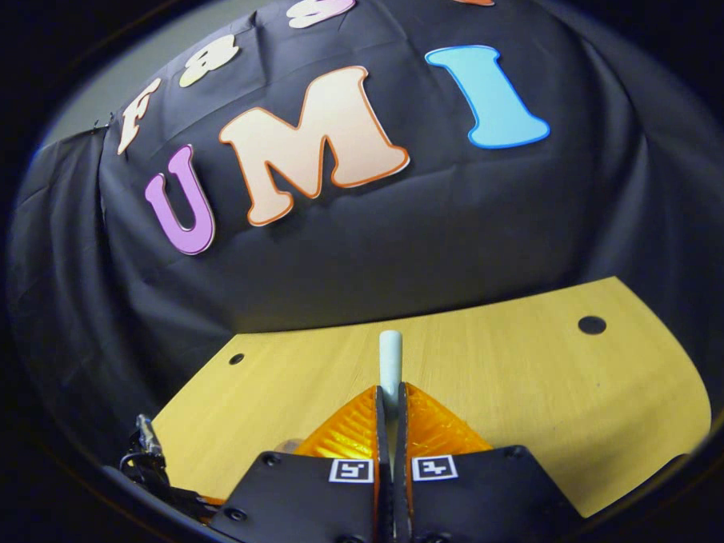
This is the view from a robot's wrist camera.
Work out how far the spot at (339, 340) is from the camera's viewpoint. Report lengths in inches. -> 22.5in
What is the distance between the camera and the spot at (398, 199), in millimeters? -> 451mm
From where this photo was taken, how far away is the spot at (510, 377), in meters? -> 0.304m
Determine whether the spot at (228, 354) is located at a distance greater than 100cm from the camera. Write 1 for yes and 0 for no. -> 0
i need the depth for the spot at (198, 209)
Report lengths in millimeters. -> 514mm
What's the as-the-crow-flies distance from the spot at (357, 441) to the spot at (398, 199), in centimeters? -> 43.9cm
